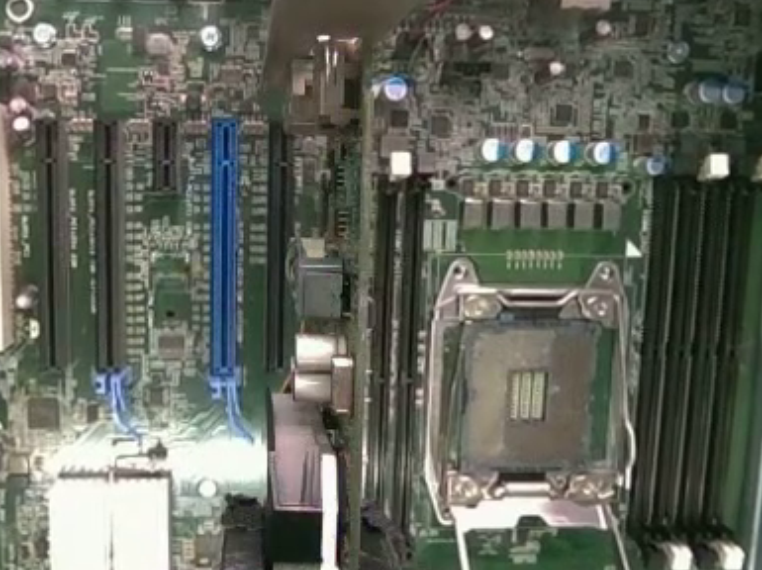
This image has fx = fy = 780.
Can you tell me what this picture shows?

It shows a close view of a green computer motherboard with a metal-framed processor socket on the right, expansion slots on the left, and a circuit board standing upright between them.

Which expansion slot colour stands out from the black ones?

One long slot is bright blue.

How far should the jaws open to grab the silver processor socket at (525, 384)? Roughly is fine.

8 centimeters

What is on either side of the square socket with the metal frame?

Long black memory slots

